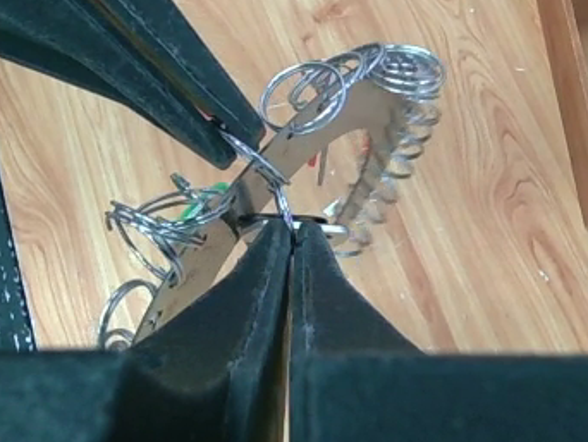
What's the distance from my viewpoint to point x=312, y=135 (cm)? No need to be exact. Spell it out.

sixteen centimetres

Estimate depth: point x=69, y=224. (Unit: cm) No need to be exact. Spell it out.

fifty centimetres

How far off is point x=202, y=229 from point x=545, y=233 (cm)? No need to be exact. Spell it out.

thirty-nine centimetres

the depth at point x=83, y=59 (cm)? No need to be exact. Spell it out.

twelve centimetres

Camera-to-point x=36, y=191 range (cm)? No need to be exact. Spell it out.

fifty-one centimetres

